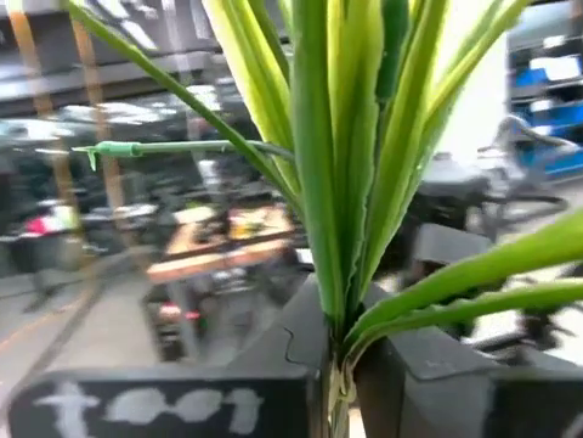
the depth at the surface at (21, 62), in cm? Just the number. 433.6
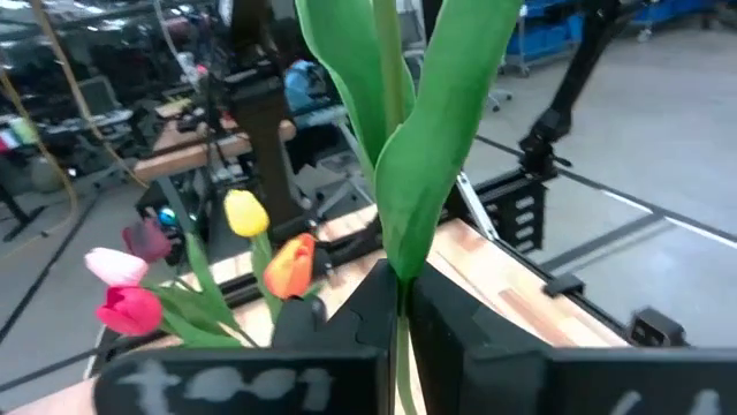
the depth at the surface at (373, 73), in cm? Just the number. 8.7
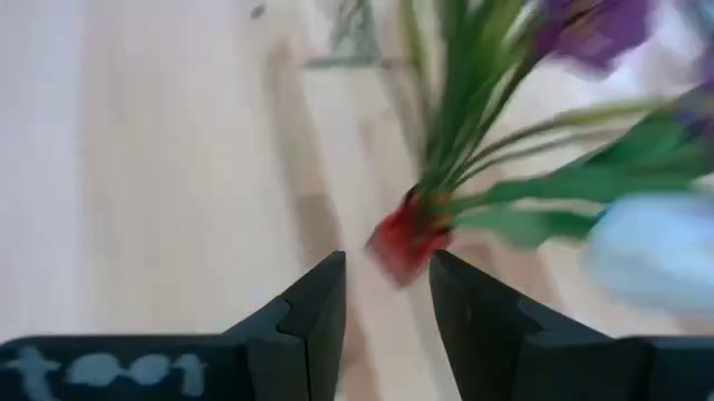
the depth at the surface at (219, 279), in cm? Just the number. 32.3
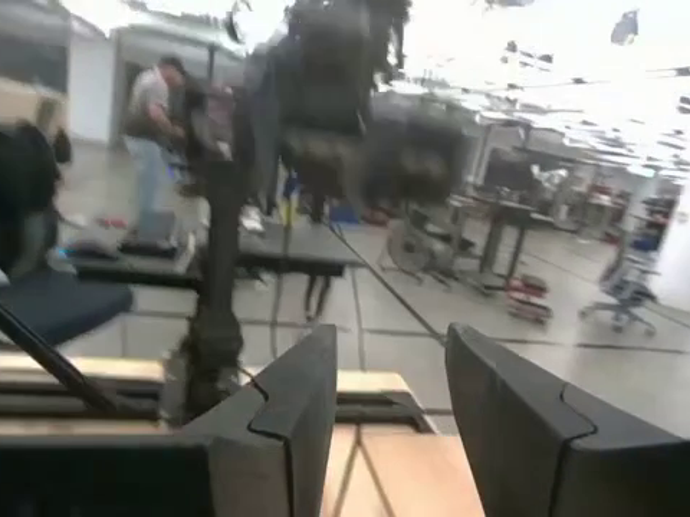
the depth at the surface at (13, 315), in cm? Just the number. 61.6
